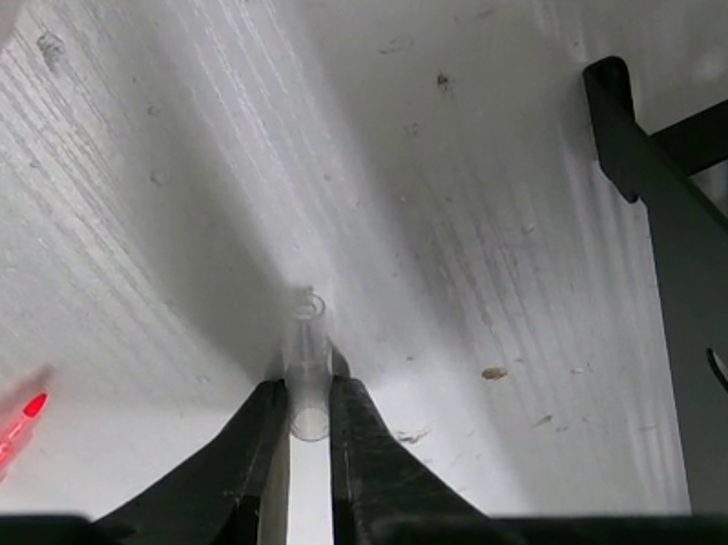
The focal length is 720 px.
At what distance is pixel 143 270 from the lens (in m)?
0.122

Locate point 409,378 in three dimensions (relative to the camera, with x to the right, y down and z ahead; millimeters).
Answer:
(10, 23, 151)

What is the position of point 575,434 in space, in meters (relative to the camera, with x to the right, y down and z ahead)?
(0.052, 0.040, 0.175)

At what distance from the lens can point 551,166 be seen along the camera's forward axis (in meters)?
0.123

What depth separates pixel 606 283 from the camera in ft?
0.469

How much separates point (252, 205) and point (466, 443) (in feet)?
0.281

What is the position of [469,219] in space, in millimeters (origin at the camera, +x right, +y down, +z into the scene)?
(18, -9, 127)

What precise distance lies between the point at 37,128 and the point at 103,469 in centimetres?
8.3

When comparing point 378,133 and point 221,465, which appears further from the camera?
point 378,133

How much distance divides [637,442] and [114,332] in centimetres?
13.1

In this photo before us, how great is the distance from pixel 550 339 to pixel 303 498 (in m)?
0.071

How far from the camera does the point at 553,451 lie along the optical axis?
0.178 m

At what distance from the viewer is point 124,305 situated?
0.126 metres

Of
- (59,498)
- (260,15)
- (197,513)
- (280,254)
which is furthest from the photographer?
(59,498)

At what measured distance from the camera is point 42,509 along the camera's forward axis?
0.158 meters

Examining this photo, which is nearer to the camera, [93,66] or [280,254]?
[93,66]

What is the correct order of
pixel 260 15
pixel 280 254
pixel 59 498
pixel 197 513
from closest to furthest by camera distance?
1. pixel 197 513
2. pixel 260 15
3. pixel 280 254
4. pixel 59 498

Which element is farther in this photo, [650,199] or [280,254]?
[280,254]

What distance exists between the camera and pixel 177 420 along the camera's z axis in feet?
0.484

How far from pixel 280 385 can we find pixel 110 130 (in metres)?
0.053

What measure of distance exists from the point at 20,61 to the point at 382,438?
72 mm

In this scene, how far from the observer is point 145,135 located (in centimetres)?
10.6

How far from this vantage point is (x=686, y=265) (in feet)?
0.330
